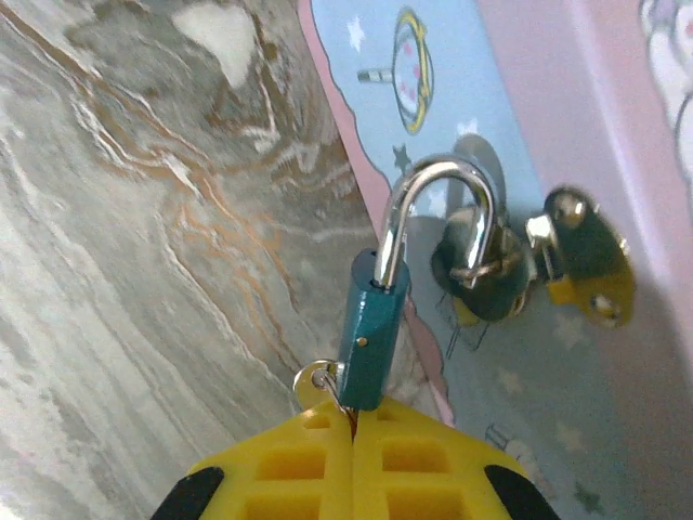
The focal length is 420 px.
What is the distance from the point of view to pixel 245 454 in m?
0.068

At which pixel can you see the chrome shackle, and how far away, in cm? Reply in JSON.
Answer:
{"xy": [442, 168], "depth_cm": 6.8}

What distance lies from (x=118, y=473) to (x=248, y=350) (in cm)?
3.8

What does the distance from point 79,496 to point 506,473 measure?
0.284 ft

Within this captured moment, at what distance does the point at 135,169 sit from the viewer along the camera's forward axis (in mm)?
97

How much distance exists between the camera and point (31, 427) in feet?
0.283

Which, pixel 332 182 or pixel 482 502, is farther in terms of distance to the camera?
pixel 332 182

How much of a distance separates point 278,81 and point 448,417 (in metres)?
0.104

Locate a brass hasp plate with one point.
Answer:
(590,260)

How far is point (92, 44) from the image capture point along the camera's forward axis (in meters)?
0.095

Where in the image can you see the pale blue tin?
(455, 99)

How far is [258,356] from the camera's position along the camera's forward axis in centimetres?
10.5

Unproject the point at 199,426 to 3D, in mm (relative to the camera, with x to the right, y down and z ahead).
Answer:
(-35, 39, 99)

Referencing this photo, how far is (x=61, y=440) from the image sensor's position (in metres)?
0.088

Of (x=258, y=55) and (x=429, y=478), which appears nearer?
(x=429, y=478)

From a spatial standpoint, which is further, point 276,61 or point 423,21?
point 276,61

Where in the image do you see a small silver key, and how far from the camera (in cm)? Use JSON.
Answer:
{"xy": [315, 382], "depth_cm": 10.9}

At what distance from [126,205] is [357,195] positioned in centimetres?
5.9

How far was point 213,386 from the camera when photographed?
101mm

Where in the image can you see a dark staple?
(482, 271)

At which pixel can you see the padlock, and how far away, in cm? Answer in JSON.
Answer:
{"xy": [369, 325], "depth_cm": 7.6}

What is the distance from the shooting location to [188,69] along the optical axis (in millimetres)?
103

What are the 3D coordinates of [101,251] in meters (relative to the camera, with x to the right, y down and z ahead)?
(-0.055, -0.002, 0.093)
